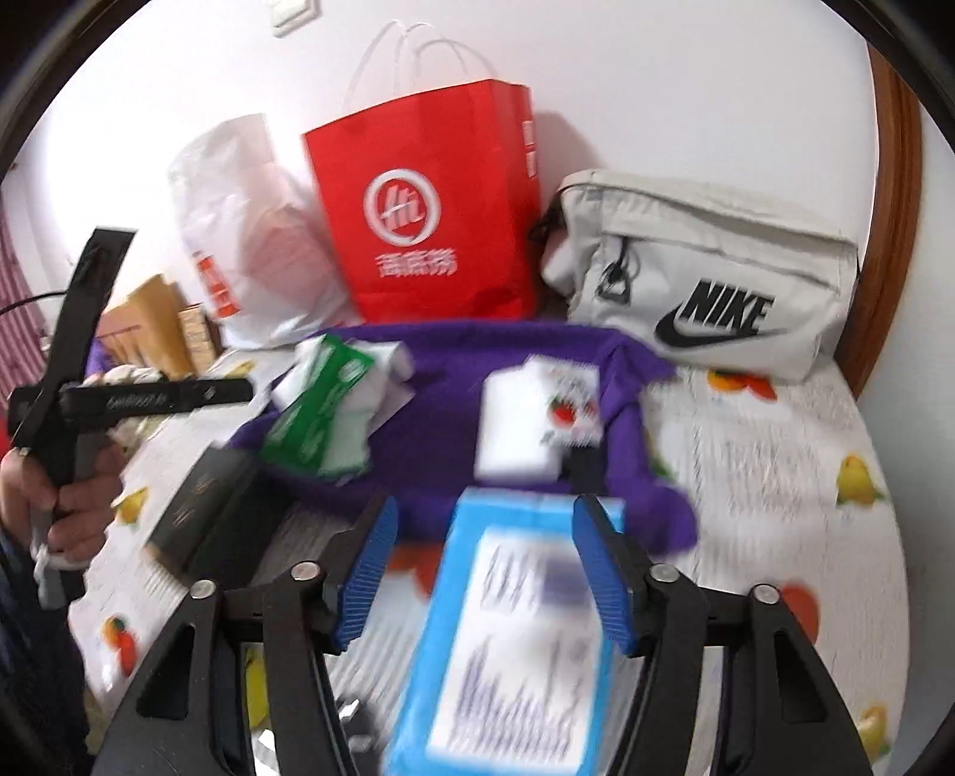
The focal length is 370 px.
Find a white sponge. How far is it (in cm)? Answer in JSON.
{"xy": [513, 424], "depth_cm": 24.2}
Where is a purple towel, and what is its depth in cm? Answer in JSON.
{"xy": [453, 388], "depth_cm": 34.4}
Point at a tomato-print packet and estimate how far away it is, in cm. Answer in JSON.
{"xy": [569, 411], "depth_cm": 24.2}
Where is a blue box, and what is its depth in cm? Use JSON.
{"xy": [513, 626], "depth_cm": 14.1}
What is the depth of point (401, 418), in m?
0.324
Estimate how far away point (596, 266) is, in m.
0.328
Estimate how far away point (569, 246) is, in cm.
34.2
